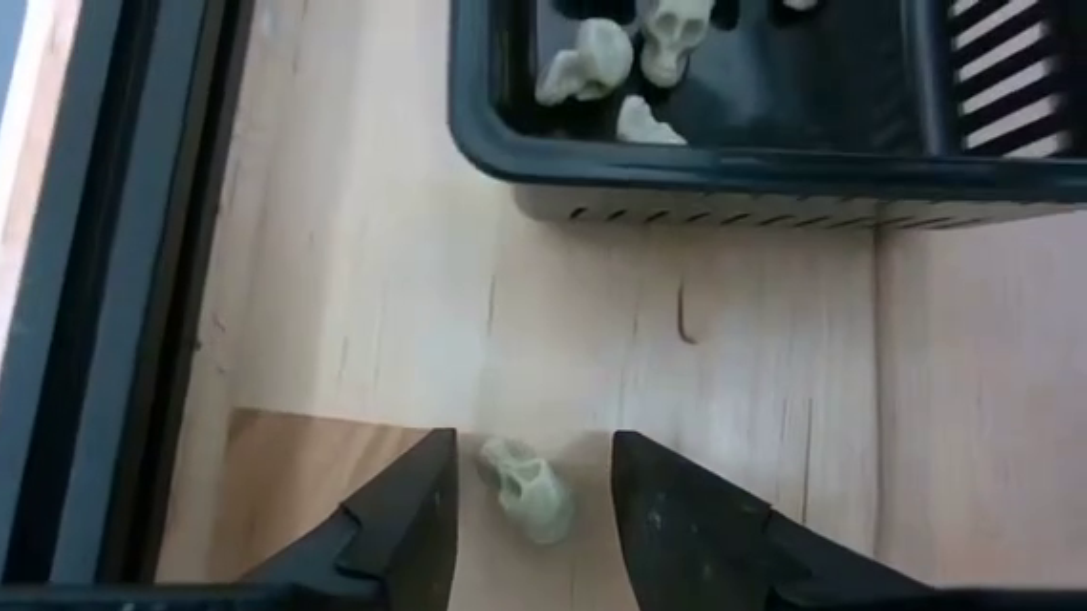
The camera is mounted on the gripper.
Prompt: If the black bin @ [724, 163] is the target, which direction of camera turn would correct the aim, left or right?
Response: right

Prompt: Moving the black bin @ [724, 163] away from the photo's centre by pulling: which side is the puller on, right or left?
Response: right

